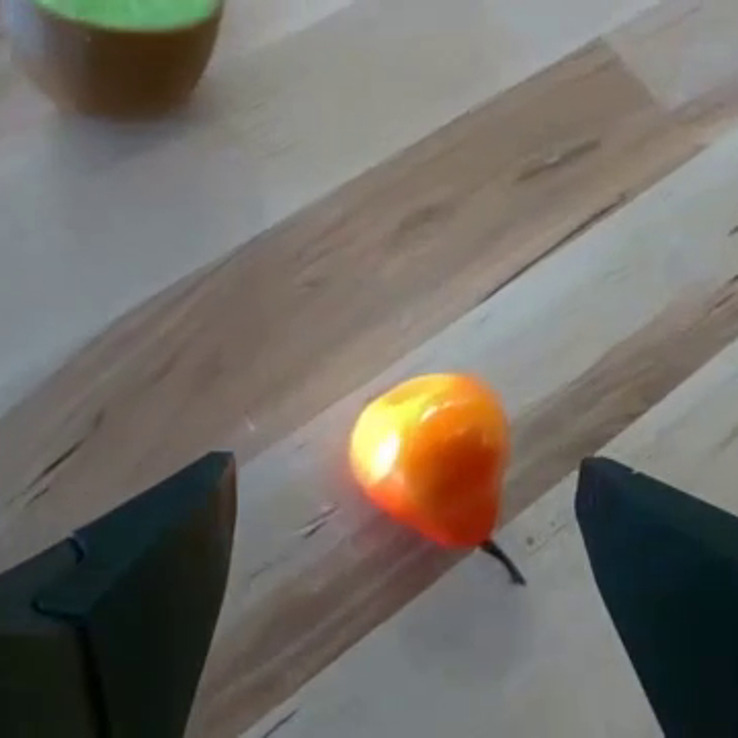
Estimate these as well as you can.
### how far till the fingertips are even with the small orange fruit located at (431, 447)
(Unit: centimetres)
1.7 centimetres

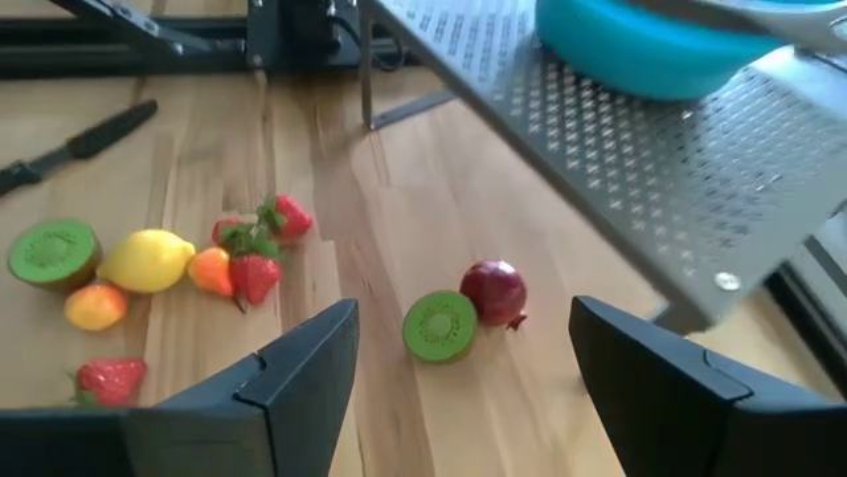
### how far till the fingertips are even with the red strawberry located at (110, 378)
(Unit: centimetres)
10.8 centimetres

